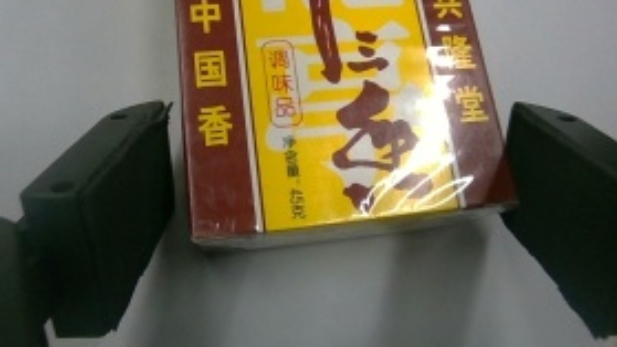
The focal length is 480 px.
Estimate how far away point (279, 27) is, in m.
0.09
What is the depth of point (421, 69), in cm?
9.3
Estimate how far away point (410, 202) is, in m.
0.09
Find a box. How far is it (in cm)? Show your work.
Location: (343, 138)
Edges: (183, 71), (478, 47)
Size in the image = sqrt((478 - 183)^2 + (71 - 47)^2) = 296 px
Physical size ≈ 5.8 cm
Depth = focal length * physical size / size in the image = 480 * 5.8 / 296 = 9.4 cm
